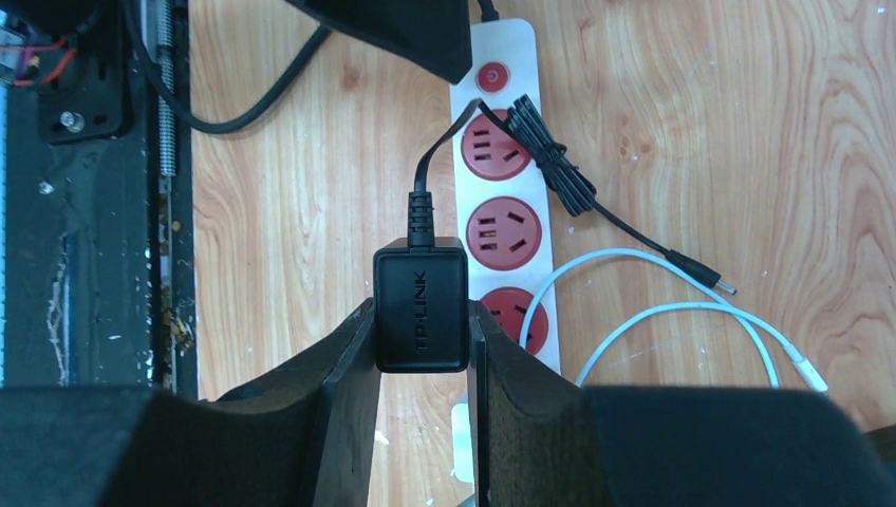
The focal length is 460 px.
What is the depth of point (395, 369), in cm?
12.7
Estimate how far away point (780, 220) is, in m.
0.226
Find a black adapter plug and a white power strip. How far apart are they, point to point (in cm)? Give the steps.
Black adapter plug: pixel (421, 311), depth ≈ 12.5 cm
White power strip: pixel (502, 78), depth ≈ 23.0 cm
Gap in the image plane ≈ 11.0 cm
Depth gap = 23.0 − 12.5 = 10.5 cm
Distance = √(gap in the image plane² + depth gap²) = √(11.0² + 10.5²) = 15.2 cm
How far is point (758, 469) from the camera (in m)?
0.031
